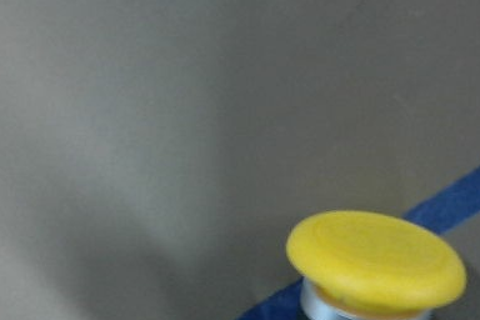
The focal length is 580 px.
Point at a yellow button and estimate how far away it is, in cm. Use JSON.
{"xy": [375, 263], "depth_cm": 12.4}
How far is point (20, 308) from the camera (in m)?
0.153
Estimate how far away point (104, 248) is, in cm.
14.9
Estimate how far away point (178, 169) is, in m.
0.144
